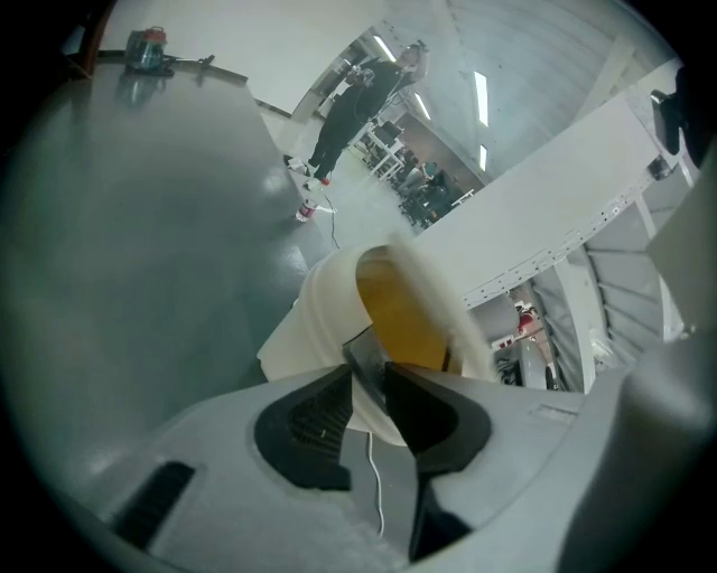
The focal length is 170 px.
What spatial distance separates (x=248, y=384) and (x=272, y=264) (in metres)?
0.36

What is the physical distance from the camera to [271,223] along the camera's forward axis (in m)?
0.59

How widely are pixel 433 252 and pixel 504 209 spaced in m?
0.22

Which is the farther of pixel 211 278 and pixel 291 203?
pixel 291 203

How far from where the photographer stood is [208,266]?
369 mm

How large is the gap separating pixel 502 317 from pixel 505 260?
31.0cm

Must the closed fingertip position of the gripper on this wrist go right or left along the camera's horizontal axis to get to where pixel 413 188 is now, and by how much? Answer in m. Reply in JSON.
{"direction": "right", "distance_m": 1.391}

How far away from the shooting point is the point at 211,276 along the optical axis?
0.36 meters

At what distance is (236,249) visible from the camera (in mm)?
449

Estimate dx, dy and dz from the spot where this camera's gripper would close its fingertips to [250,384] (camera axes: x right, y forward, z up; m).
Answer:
(-0.267, 0.209, -0.180)

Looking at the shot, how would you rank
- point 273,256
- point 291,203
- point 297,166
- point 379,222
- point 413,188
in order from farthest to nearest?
1. point 413,188
2. point 379,222
3. point 297,166
4. point 291,203
5. point 273,256

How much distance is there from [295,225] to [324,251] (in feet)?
0.55

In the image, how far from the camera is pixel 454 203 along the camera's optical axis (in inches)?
155.10

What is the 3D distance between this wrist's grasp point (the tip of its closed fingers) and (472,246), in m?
0.46

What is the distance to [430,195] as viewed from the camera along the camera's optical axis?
3.88 metres

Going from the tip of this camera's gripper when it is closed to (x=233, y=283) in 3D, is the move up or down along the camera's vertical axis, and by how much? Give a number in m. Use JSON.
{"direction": "up", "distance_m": 0.056}

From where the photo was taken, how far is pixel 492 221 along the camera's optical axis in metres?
0.36

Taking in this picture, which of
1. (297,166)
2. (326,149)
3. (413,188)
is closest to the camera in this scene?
(297,166)

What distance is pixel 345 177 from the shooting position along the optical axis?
236.8 cm

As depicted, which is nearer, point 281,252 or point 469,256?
point 469,256

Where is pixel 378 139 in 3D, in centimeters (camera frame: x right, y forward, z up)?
(38.3, 323.6, 340.8)

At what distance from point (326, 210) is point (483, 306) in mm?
1458

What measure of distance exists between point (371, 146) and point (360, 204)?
2865mm

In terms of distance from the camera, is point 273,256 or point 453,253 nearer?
point 453,253

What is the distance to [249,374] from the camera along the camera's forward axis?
0.33 metres

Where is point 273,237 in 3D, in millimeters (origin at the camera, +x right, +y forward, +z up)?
(-321, 568, 172)

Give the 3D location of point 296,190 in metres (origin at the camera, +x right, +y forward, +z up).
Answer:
(-0.351, 0.811, 0.507)
